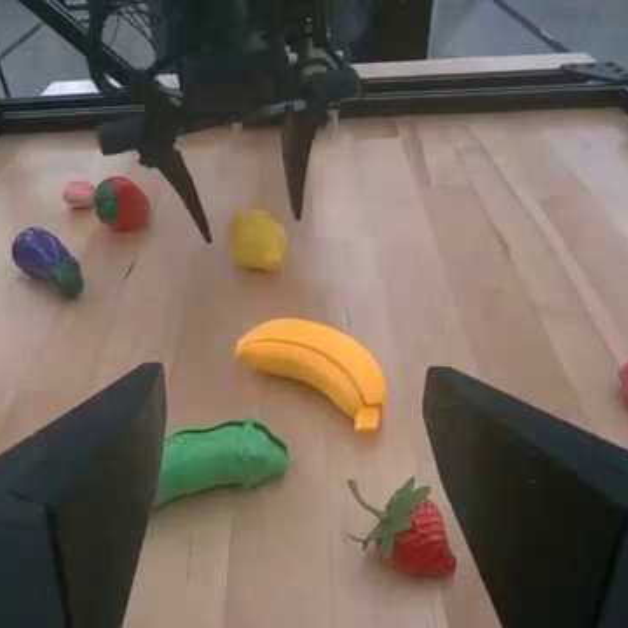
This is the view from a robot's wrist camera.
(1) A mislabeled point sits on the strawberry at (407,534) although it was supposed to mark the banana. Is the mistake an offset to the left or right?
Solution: right
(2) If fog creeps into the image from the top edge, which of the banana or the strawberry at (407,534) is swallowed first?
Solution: the banana
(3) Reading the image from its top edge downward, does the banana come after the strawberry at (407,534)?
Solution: no
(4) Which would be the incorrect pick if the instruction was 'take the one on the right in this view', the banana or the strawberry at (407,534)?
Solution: the banana
